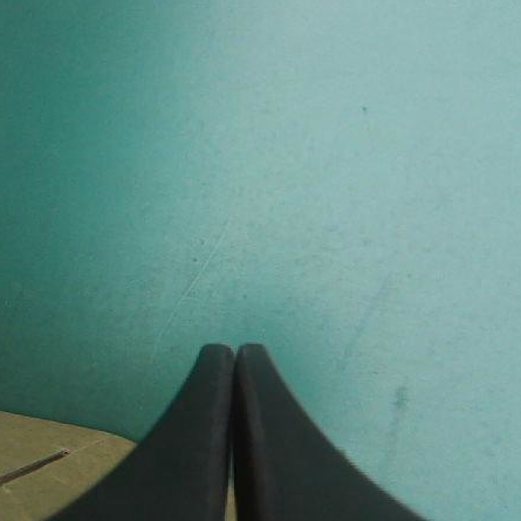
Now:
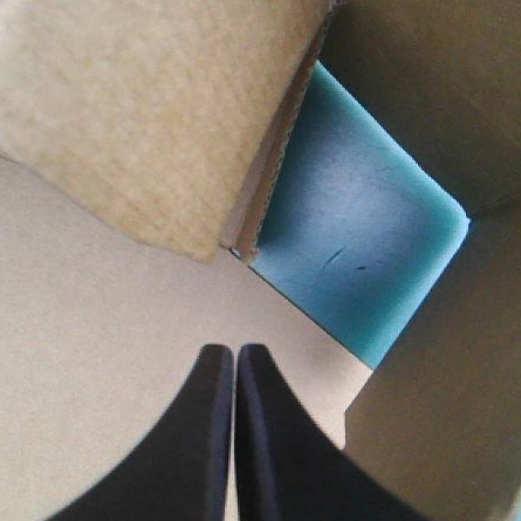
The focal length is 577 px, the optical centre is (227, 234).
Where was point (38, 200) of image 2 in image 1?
out of view
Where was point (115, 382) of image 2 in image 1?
out of view
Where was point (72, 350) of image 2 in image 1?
out of view
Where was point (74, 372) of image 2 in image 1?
out of view
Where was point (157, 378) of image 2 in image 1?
out of view
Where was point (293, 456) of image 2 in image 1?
on the gripper
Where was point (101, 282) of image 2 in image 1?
out of view
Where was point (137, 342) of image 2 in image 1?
out of view
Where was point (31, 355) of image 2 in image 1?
out of view
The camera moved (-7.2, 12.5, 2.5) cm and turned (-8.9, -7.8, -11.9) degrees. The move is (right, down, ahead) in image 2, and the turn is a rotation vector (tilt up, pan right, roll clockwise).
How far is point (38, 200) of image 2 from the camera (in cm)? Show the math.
Same point in image 1: out of view, so can't triangulate
Depth by eye ~ 29.5 cm
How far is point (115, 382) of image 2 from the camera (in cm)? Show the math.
Same point in image 1: out of view, so can't triangulate
Depth by eye ~ 28.7 cm
